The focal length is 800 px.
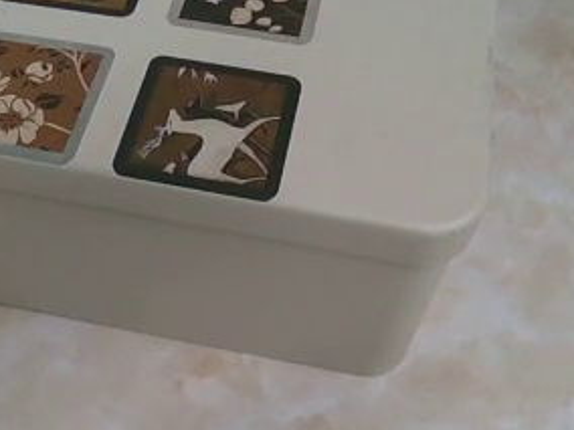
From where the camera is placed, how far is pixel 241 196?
0.182m

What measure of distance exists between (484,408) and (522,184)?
91 mm

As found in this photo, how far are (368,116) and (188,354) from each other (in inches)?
3.87

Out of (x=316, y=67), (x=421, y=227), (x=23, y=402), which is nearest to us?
(x=421, y=227)

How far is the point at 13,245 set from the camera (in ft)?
0.719

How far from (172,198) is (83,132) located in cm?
2.8

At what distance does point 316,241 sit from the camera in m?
0.189

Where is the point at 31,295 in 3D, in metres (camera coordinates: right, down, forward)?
(-0.081, 0.026, 0.244)

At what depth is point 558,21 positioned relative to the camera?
0.353 metres

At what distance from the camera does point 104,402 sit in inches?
9.31

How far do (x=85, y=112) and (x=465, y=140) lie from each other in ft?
0.302

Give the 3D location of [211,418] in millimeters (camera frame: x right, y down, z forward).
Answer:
(-23, 62, 236)

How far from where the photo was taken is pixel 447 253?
7.46 inches

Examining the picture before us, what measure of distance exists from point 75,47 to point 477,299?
15.1 centimetres

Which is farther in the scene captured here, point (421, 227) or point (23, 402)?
point (23, 402)

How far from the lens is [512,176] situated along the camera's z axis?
0.986ft

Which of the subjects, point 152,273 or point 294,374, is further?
point 294,374

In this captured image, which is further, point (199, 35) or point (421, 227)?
point (199, 35)

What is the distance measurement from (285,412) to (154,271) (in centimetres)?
6.2

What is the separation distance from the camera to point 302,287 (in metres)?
0.209

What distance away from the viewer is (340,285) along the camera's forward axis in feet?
0.674

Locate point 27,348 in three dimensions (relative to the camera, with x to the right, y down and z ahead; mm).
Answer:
(-83, 43, 245)

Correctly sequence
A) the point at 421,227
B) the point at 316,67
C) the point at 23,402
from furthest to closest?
1. the point at 23,402
2. the point at 316,67
3. the point at 421,227
